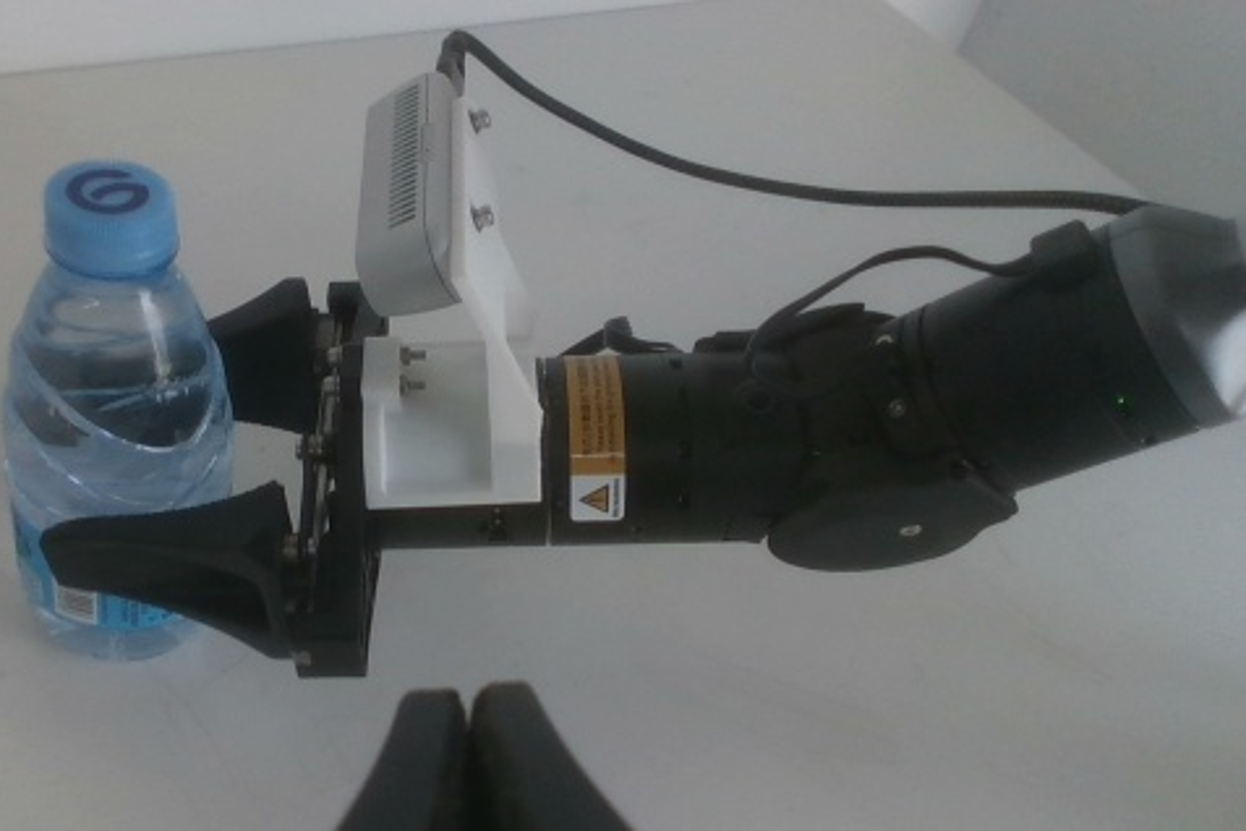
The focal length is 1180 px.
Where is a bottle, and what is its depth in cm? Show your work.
Pixel: (116, 395)
Edge pixels: (3, 411), (231, 411)
Size in pixels = 231 − 3 = 228 px
Actual size ≈ 6.0 cm
Depth = focal length × actual size / size in pixels = 1180 × 6.0 / 228 = 31.1 cm
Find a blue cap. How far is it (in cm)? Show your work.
Pixel: (111, 205)
Edge pixels: (45, 219), (176, 219)
Size in pixels = 176 − 45 = 131 px
Actual size ≈ 2.9 cm
Depth = focal length × actual size / size in pixels = 1180 × 2.9 / 131 = 26.1 cm
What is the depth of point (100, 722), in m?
0.367
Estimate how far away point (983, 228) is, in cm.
64.6
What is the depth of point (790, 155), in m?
0.664
